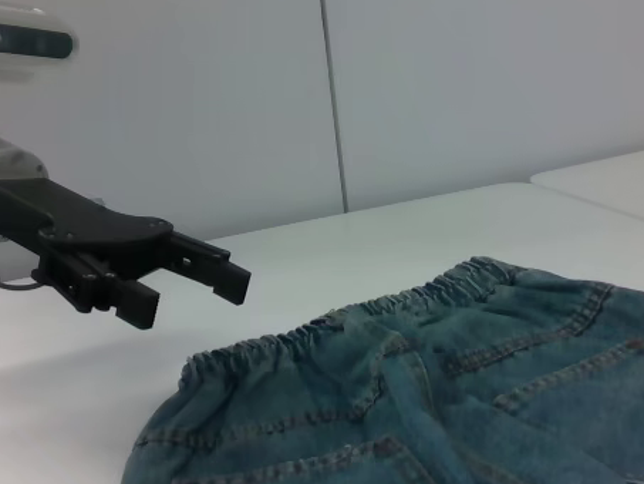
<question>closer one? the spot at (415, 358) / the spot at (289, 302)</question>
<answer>spot at (415, 358)</answer>
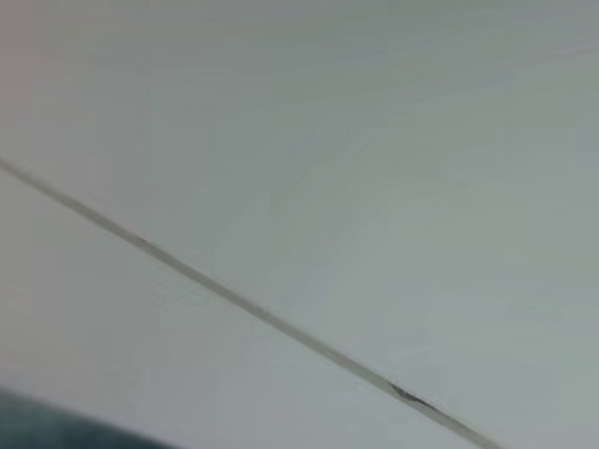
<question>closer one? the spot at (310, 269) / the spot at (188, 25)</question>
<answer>spot at (310, 269)</answer>
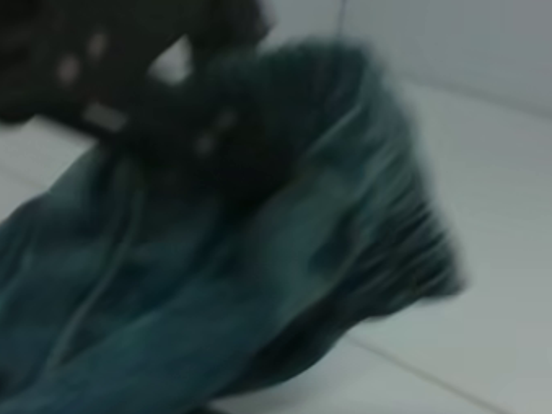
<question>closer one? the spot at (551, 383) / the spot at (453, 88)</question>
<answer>spot at (551, 383)</answer>
